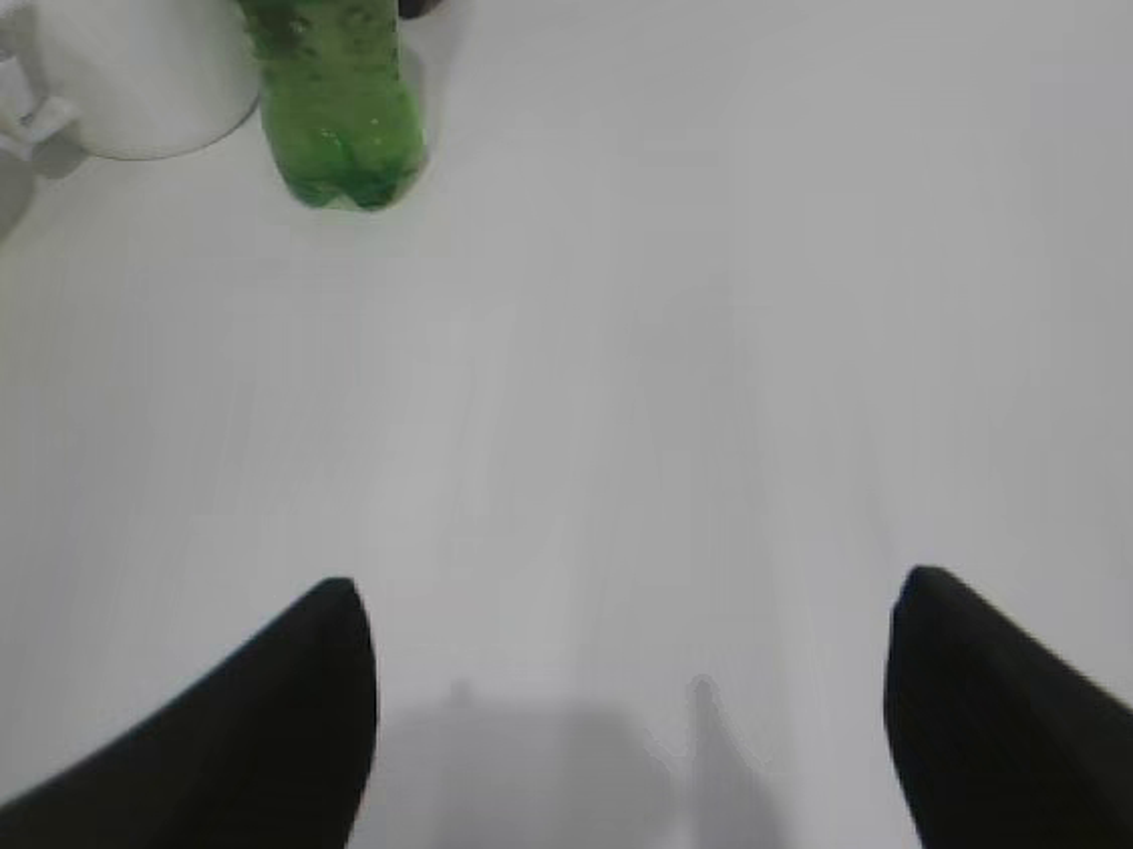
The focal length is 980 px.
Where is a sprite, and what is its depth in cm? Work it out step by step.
Location: (331, 101)
Opposite edges: (262, 114), (410, 83)
Apparent size = sqrt((410 - 262)**2 + (114 - 83)**2) = 151 px
True size ~ 4.8 cm
Depth = focal length * true size / apparent size = 980 * 4.8 / 151 = 31.2 cm
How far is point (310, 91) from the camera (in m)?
0.311
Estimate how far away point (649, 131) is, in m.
0.379
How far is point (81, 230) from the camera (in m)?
0.339
